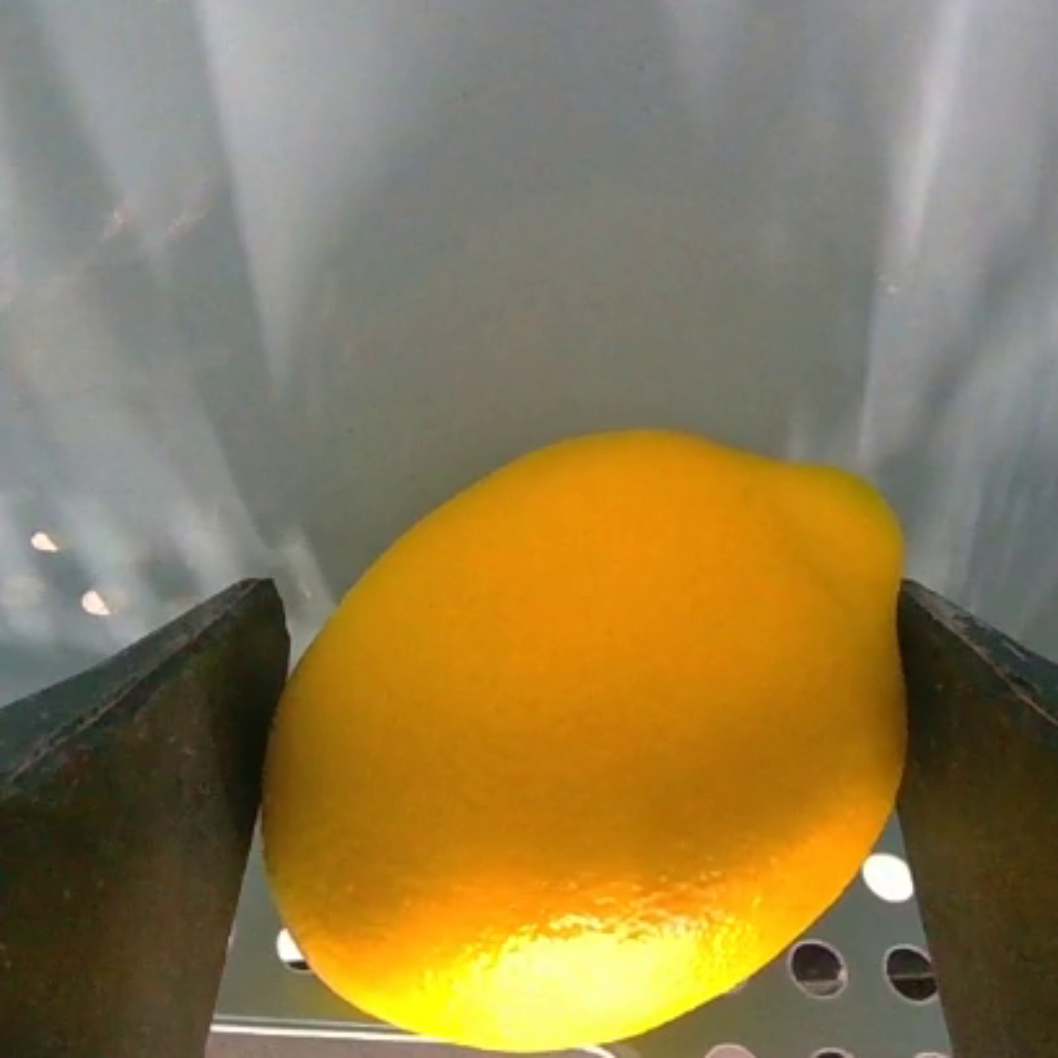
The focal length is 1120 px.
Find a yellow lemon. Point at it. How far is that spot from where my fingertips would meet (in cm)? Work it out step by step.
Where the fingertips would meet: at (575, 600), depth: about 14.9 cm
Yellow lemon: at (589, 753), depth: about 11.9 cm
Ahead = object depth - fingertip depth = 11.9 - 14.9 = -3.0 cm
Right of the fingertips: about 0.2 cm
Down from the fingertips: about 1.3 cm
Total distance = sqrt(ahead^2 + right^2 + down^2) = sqrt((-3.0)^2 + 0.2^2 + 1.3^2) = 3.3 cm
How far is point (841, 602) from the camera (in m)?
0.129
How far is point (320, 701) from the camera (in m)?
0.127
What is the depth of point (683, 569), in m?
0.125
